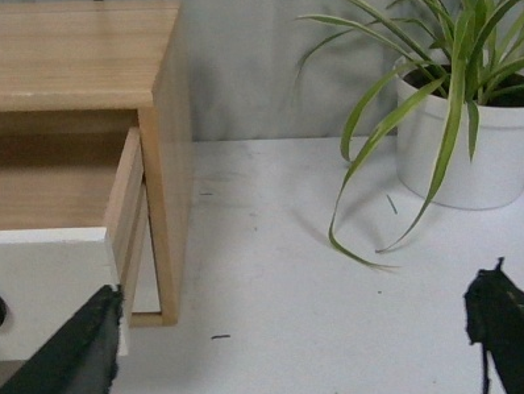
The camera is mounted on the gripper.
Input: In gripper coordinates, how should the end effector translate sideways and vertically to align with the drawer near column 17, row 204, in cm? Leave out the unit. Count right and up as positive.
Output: (-15.6, -13.2)
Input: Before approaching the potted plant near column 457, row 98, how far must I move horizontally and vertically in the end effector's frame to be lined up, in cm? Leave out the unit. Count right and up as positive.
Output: (+19.6, -11.0)
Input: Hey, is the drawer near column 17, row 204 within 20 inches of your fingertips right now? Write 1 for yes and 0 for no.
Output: 1
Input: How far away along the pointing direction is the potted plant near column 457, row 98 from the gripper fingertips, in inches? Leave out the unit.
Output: 14.5
